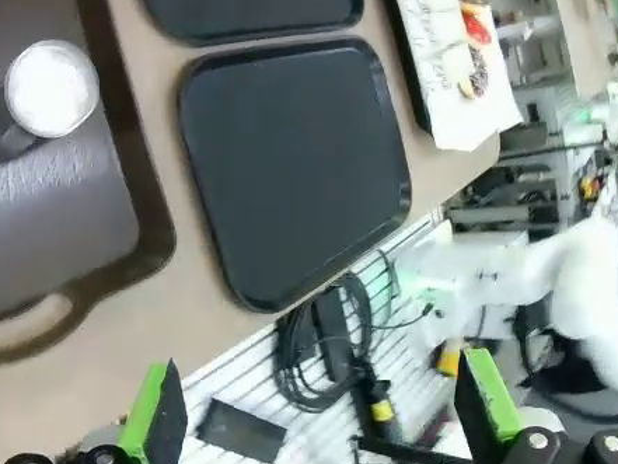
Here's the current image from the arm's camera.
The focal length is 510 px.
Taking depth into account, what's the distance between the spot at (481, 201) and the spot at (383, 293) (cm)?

Approximately 189 cm.

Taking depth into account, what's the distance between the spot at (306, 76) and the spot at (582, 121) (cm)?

Approximately 231 cm.

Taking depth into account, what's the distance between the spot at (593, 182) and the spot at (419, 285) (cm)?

Approximately 200 cm.

